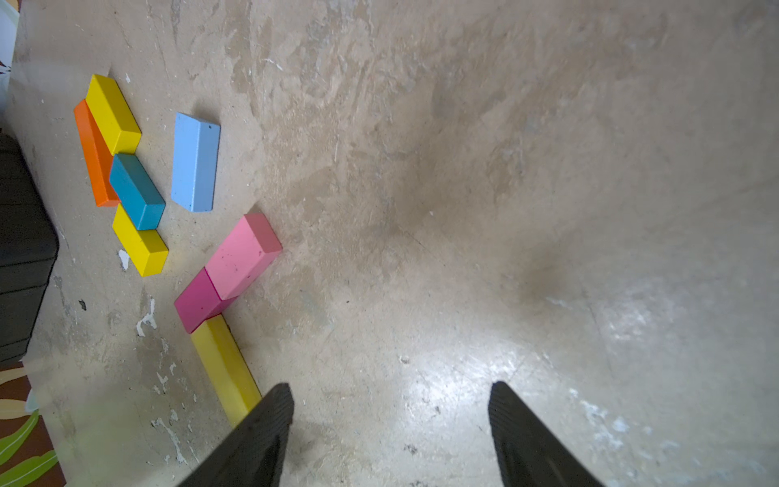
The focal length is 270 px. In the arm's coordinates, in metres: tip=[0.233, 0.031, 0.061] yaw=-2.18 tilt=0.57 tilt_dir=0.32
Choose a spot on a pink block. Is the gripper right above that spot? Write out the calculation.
Pink block: at (250, 247)
Spot straight below the gripper: (436, 333)
Gap right in the picture ≈ -0.118 m
Gap up in the picture ≈ 0.037 m
Picture right, in the arm's axes = (cos(yaw), sin(yaw)) = (cos(-2.18), sin(-2.18)) = (-0.572, -0.820)
Picture up, in the arm's axes = (-sin(yaw), cos(yaw)) = (0.820, -0.572)
Move = gap right × picture right + gap up × picture up = -0.118 × (-0.572, -0.820) + 0.037 × (0.820, -0.572) = (0.098, 0.076) m
Target = tip + move = (0.233, 0.031) + (0.098, 0.076) = (0.331, 0.107) m
Distance to move = √(0.098² + 0.076²) = 0.124 m
Lined up (within 0.02 m)? 0.124 ≥ 0.02, so no
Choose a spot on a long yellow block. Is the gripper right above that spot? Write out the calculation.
Long yellow block: at (109, 108)
Spot straight below the gripper: (436, 333)
Gap right in the picture ≈ -0.281 m
Gap up in the picture ≈ 0.137 m
Picture right, in the arm's axes = (cos(yaw), sin(yaw)) = (cos(-2.18), sin(-2.18)) = (-0.572, -0.820)
Picture up, in the arm's axes = (-sin(yaw), cos(yaw)) = (0.820, -0.572)
Move = gap right × picture right + gap up × picture up = -0.281 × (-0.572, -0.820) + 0.137 × (0.820, -0.572) = (0.273, 0.152) m
Target = tip + move = (0.233, 0.031) + (0.273, 0.152) = (0.506, 0.183) m
Distance to move = √(0.273² + 0.152²) = 0.312 m
Lined up (within 0.02 m)? 0.312 ≥ 0.02, so no
